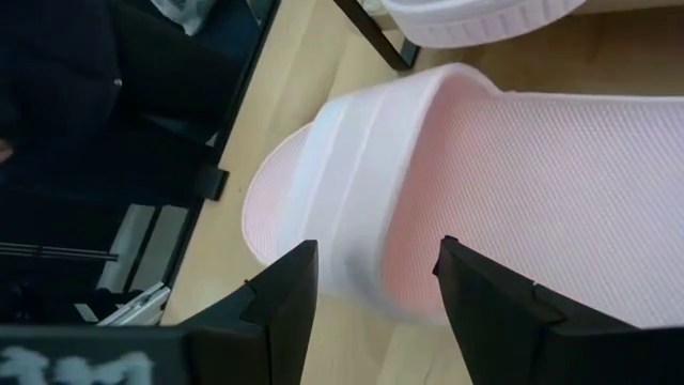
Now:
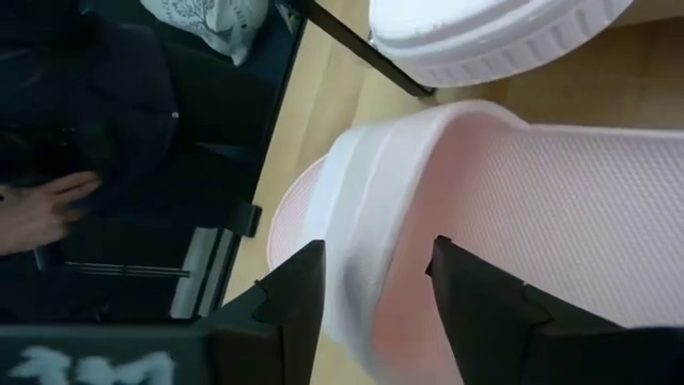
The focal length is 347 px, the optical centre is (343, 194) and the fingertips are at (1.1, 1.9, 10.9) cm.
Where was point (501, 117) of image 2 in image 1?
[481, 81]
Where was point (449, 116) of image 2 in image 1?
[442, 73]
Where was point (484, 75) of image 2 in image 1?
[478, 37]
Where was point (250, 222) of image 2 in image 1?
[216, 186]
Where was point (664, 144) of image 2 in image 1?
[626, 110]
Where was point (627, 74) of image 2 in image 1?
[579, 61]
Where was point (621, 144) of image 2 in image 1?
[586, 109]
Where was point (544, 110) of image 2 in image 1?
[510, 83]
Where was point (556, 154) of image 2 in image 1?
[526, 120]
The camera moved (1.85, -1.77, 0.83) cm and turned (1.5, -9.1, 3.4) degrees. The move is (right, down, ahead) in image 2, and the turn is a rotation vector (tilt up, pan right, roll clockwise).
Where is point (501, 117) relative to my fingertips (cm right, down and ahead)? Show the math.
Same point in image 1: (481, 81)
Lens distortion: small
With the camera's turn undone = (481, 81) rotated by (-1.5, 9.1, -3.4) degrees = (541, 72)
Shift in y = 72 - 117 = -45 px
Pixels from centre = 72 - 194 = -122 px
Depth = (focal length * move down - pixels from centre * move ahead) / shift = (347 * (-1.77) - (-122) * 0.83) / (-45) = (-614.19 - (-101.26)) / (-45) = -512.93 / (-45) = 11.4 cm
Right of the camera = (x - centre x) * depth / focal length = (501 - 343) * 11.4 / 347 = 5.2 cm
Down from the camera = (y - centre y) * depth / focal length = (117 - 194) * 11.4 / 347 = -2.5 cm
From the fingertips = (right, down, depth) - fingertips = (5.2, -2.5, 11.4) - (1.1, 1.9, 10.9) = (4.1, -4.4, 0.5) cm
Between the fingers? no
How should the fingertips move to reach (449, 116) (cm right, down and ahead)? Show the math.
Same point in image 1: (442, 73)
Lens distortion: small
With the camera's turn undone = (442, 73) rotated by (-1.5, 9.1, -3.4) degrees = (496, 69)
Shift in x = 496 - 449 = 47 px
Pixels from centre = 496 - 343 = 153 px
Depth = (focal length * move right - pixels from centre * move ahead) / shift = (347 * 1.85 - 153 * 0.83) / 47 = (641.95 - 126.99) / 47 = 514.96 / 47 = 11.0 cm
Right of the camera = (x - centre x) * depth / focal length = (449 - 343) * 11.0 / 347 = 3.4 cm
Down from the camera = (y - centre y) * depth / focal length = (116 - 194) * 11.0 / 347 = -2.5 cm
From the fingertips = (right, down, depth) - fingertips = (3.4, -2.5, 11.0) - (1.1, 1.9, 10.9) = (2.3, -4.4, 0.1) cm
Between the fingers? no
